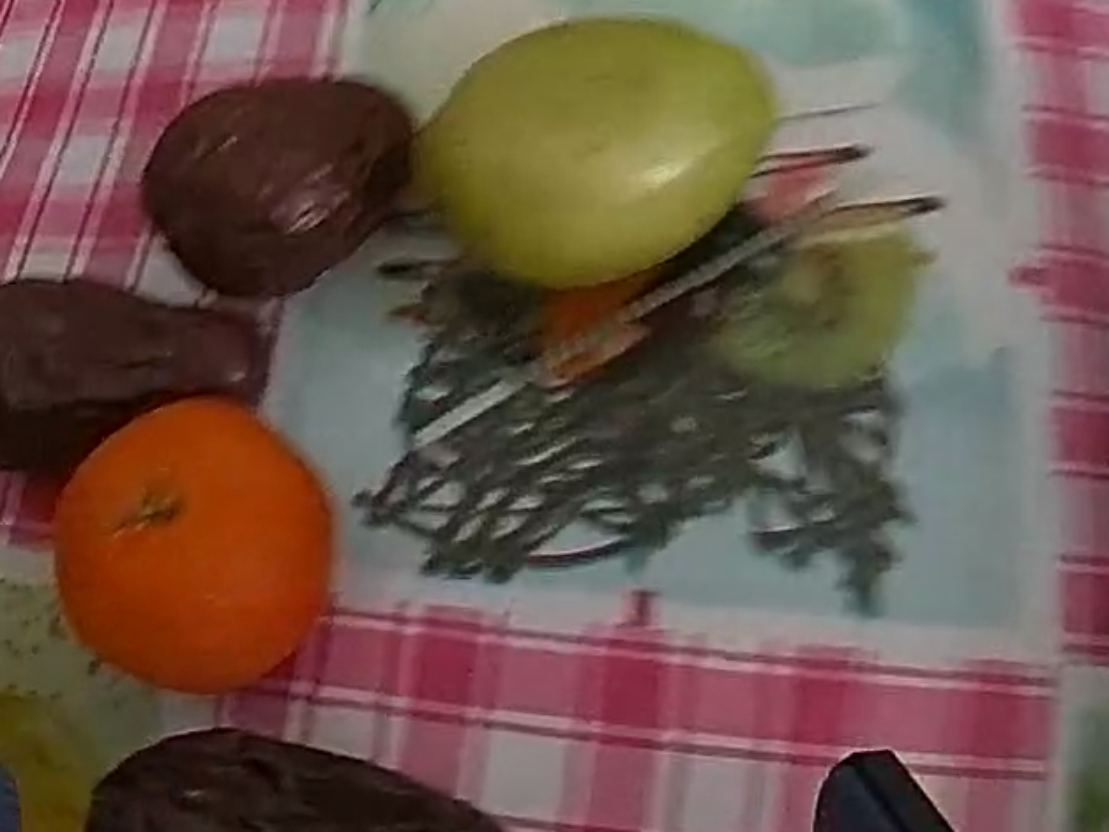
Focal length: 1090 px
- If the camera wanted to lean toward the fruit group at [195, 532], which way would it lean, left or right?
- left
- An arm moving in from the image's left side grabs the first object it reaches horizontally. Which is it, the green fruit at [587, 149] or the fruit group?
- the fruit group
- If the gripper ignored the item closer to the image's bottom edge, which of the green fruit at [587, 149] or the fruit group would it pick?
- the green fruit
